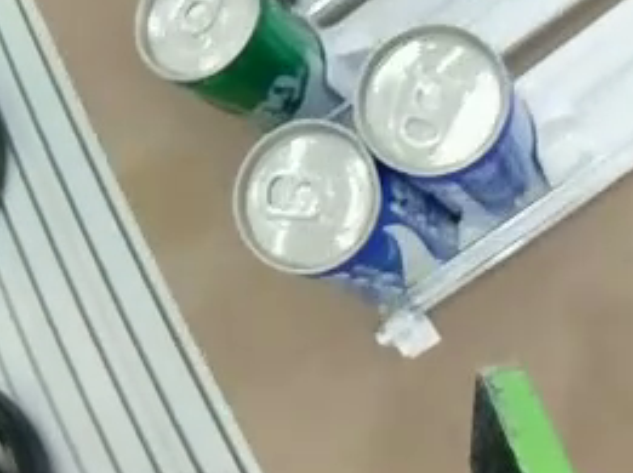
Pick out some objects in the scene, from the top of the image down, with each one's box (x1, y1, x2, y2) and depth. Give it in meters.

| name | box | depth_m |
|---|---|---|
| blue soda can | [354, 24, 548, 218] | 0.279 |
| blue soda can | [233, 119, 458, 306] | 0.289 |

